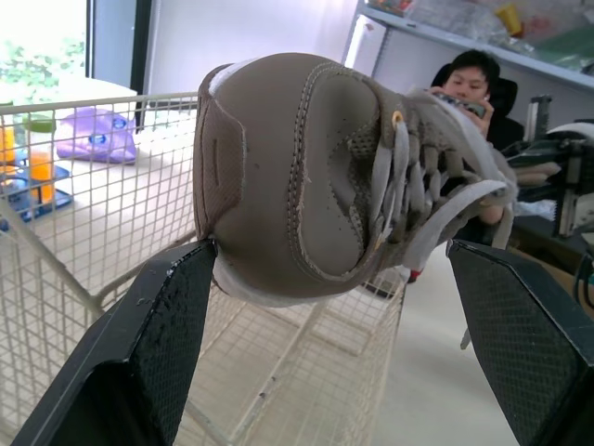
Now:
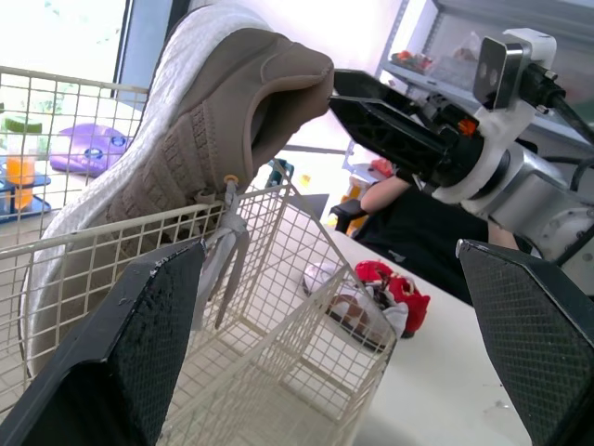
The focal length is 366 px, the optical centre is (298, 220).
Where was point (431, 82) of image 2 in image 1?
[410, 24]
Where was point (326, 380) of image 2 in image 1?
[346, 323]
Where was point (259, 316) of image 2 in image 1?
hidden
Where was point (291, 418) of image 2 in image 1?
[326, 359]
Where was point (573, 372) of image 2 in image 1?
on the gripper
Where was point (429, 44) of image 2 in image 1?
out of view
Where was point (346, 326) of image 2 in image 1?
hidden
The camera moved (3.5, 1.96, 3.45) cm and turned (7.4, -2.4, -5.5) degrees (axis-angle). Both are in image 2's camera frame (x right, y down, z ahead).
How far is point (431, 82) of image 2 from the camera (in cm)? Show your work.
In image 1: (410, 24)
Lens distortion: small
With the camera's turn undone = (410, 24) rotated by (-7.4, 2.4, 5.5) degrees = (436, 90)
Parallax in y = 90 - 82 = 8 px, too small to triangulate
Depth by eye ~ 141.3 cm
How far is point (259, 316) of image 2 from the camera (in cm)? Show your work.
In image 1: hidden, so can't triangulate
Depth by eye ~ 44.7 cm
